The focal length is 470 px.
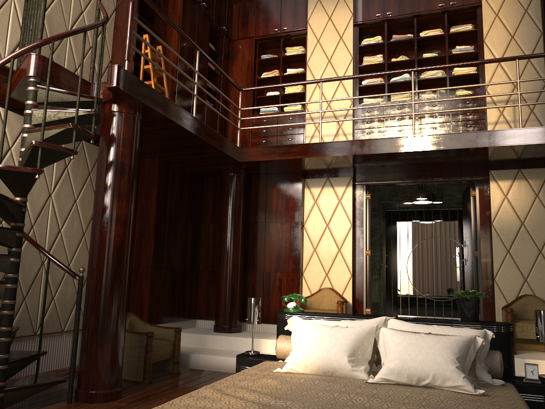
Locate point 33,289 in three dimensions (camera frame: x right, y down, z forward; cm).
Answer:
(-198, 70, 390)

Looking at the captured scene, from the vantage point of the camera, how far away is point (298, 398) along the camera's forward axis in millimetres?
2059

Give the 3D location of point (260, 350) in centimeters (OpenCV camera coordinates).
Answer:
(-13, 153, 493)

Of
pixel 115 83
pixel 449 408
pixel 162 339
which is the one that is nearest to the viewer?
pixel 449 408

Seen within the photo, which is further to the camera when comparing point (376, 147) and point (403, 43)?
point (403, 43)

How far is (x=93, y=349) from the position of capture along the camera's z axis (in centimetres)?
336

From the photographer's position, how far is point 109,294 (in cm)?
343

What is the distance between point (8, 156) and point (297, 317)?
262cm

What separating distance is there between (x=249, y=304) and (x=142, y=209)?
7.83 feet

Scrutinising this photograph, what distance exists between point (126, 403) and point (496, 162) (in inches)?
167

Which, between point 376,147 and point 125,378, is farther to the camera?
point 376,147

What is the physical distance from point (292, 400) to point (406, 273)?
5519 millimetres

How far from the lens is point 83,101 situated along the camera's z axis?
11.2 ft

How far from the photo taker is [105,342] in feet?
11.1

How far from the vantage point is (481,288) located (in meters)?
5.13

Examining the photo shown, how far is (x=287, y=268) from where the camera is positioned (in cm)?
564

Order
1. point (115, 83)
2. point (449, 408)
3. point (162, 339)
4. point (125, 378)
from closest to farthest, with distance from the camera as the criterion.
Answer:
point (449, 408)
point (115, 83)
point (125, 378)
point (162, 339)

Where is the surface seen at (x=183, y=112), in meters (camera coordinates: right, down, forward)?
(-0.79, -0.82, 4.20)

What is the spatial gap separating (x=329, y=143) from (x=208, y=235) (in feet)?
6.72

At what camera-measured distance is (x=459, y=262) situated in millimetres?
6880

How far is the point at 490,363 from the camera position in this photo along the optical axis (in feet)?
8.88

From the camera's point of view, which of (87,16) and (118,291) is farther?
(87,16)

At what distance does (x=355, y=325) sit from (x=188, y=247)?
325cm
